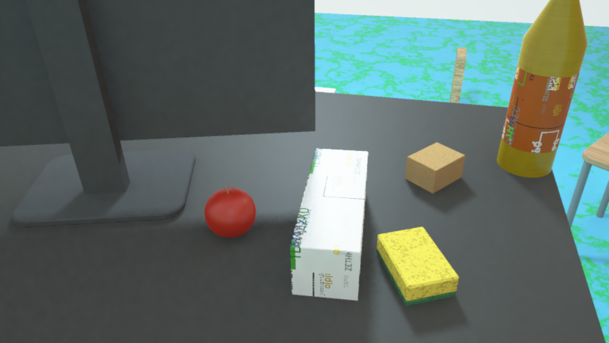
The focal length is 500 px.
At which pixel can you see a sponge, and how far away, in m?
(416, 266), 0.522 m

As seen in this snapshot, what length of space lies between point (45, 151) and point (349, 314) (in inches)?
22.64

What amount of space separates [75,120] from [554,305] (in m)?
0.584

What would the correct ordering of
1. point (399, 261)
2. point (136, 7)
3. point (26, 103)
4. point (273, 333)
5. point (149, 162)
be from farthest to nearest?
point (149, 162)
point (26, 103)
point (136, 7)
point (399, 261)
point (273, 333)

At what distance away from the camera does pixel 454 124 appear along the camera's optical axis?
2.806 ft

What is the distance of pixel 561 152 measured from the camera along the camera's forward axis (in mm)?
2631

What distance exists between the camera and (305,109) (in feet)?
2.172

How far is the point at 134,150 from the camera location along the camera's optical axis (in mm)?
799

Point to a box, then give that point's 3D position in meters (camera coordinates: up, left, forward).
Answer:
(330, 226), at (-0.057, -0.027, 0.518)

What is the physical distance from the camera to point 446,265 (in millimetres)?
522

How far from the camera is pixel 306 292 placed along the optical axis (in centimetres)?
52.4

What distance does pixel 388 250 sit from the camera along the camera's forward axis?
544 millimetres

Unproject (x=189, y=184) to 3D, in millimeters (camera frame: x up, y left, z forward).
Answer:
(-19, 162, 706)

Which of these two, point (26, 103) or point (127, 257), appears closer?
point (127, 257)

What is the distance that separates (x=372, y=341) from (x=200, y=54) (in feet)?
1.265

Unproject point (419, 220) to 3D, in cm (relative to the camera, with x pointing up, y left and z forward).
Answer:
(-6.2, -14.5, 63.1)

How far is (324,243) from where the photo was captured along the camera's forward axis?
496 mm

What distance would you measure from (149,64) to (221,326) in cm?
32.8

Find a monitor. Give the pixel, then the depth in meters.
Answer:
[145, 92], 0.635 meters

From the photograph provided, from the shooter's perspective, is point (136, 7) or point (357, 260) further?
point (136, 7)
